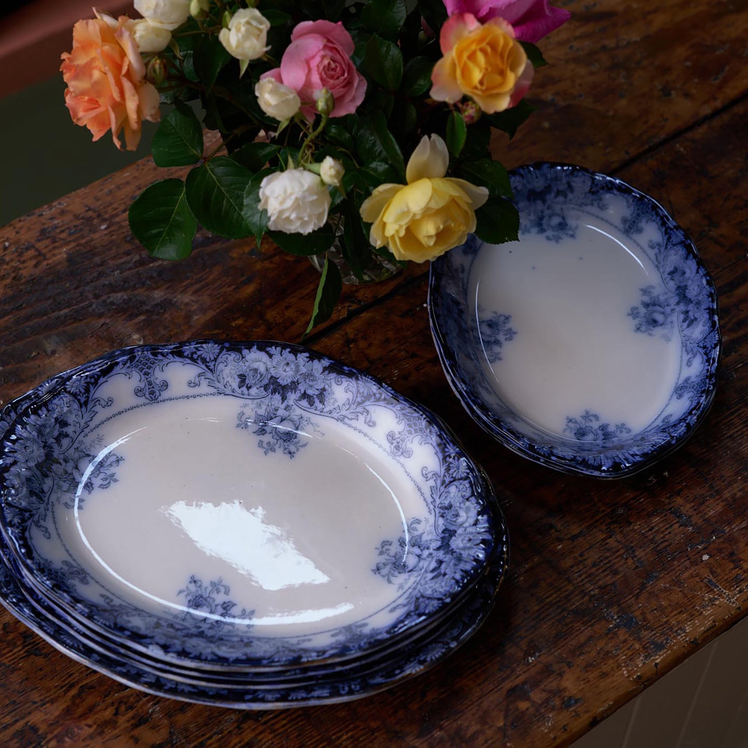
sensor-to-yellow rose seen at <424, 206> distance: 76.2 cm
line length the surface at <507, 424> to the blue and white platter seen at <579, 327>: 11.7 cm
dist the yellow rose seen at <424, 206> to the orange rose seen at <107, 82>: 20.0 cm
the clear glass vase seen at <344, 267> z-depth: 99.5 cm
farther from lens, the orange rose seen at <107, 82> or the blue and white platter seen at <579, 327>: the blue and white platter
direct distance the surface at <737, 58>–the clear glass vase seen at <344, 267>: 44.9 cm
